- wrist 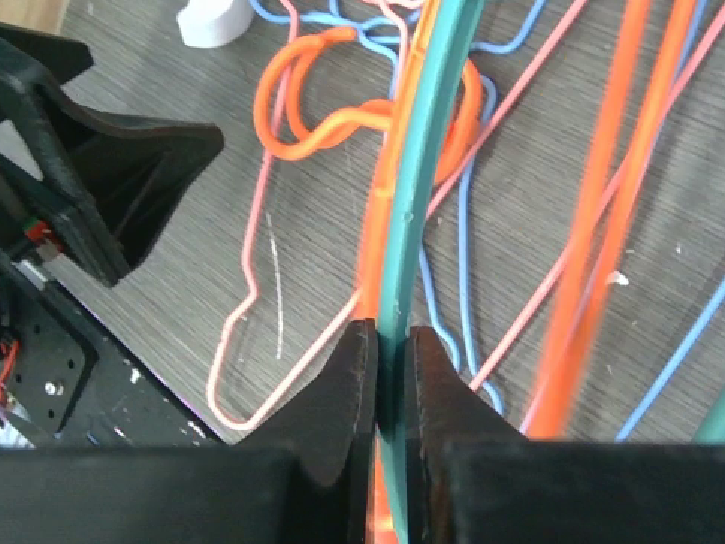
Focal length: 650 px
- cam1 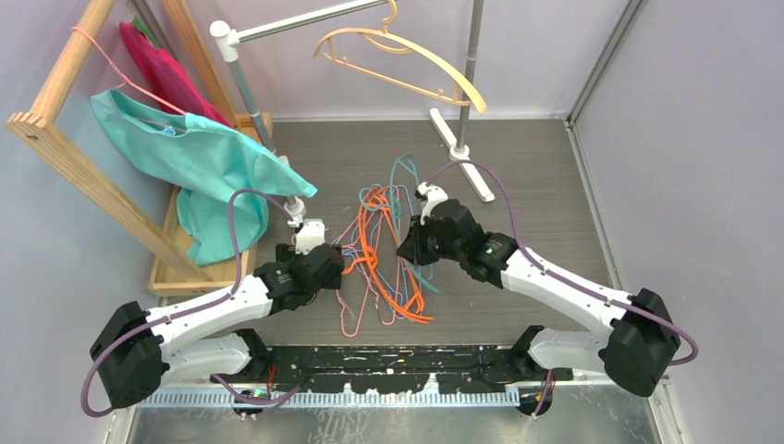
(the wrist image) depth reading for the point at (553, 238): 27.1 centimeters.
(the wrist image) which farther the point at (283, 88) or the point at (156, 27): The point at (156, 27).
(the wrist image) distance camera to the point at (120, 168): 24.9 centimeters.
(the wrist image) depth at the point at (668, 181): 24.7 centimeters.
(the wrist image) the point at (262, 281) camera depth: 35.4 centimeters.
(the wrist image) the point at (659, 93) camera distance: 24.6 centimeters.
